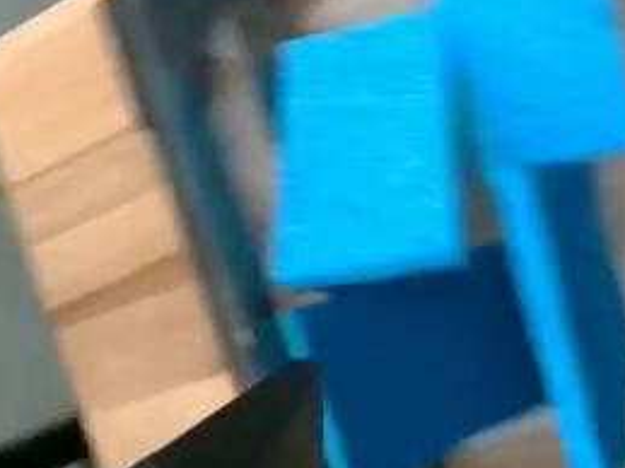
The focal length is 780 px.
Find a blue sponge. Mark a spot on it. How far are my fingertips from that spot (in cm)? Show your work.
Where the fingertips would meet: at (484, 400), depth ≈ 11.0 cm
Blue sponge: at (370, 191), depth ≈ 26.1 cm
Forward = object depth − fingertip depth = 26.1 − 11.0 = 15.1 cm
Right of the fingertips ≈ -2.4 cm
Down from the fingertips ≈ -4.3 cm
Straight-line distance = √(forward² + right² + down²) = √(15.1² + (-2.4)² + (-4.3)²) = 15.9 cm
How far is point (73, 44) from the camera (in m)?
0.363
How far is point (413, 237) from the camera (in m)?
0.250
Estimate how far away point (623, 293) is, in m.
0.296
